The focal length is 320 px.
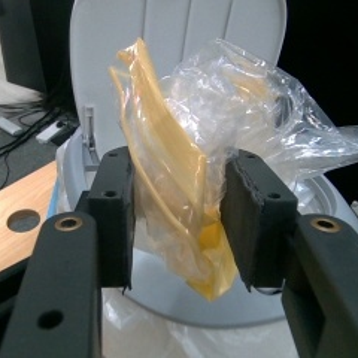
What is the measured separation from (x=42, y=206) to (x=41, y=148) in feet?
4.271

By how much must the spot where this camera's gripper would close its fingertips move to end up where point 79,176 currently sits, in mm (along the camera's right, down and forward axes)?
(-69, -4, 101)

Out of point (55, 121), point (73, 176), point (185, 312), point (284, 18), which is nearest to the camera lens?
point (185, 312)

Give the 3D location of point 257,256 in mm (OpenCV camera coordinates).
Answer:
(20, 20, 84)

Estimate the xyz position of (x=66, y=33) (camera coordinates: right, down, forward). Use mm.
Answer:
(-580, -747, 1624)

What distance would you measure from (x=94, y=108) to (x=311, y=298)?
20.0 cm

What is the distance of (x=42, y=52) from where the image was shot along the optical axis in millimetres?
1639

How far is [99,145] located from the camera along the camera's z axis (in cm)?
24.6

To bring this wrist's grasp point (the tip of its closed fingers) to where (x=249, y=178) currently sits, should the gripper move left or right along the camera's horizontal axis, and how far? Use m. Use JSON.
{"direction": "right", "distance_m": 0.017}

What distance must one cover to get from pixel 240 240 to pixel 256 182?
0.017 metres

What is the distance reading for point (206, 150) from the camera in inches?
4.35

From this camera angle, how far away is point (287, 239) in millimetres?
81

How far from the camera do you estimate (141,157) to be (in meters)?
0.106

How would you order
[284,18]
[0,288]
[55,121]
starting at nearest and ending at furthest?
[0,288]
[284,18]
[55,121]

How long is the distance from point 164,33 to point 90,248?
0.198m

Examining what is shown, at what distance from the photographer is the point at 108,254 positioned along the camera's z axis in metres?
0.083

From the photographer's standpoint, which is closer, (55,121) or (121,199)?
(121,199)

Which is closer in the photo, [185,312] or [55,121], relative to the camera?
[185,312]

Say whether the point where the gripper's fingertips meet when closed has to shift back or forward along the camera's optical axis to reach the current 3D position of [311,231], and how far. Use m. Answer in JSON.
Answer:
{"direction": "back", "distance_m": 0.037}

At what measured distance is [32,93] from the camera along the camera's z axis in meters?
2.143

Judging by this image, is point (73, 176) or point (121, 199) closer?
point (121, 199)

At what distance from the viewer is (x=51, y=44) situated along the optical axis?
5.325ft

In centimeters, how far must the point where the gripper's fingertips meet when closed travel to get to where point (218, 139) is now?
2.0

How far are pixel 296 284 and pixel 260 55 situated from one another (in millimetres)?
215

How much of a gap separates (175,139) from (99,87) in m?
0.145

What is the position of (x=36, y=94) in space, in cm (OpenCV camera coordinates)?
(-96.4, -57.0, 212.7)

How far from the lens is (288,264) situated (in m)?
0.081
